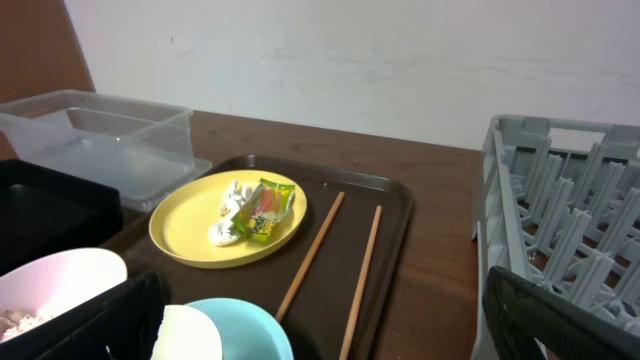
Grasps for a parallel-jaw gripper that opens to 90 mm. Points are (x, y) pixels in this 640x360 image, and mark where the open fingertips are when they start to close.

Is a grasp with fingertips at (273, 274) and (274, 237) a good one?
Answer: No

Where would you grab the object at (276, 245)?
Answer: [[230, 255], [231, 279]]

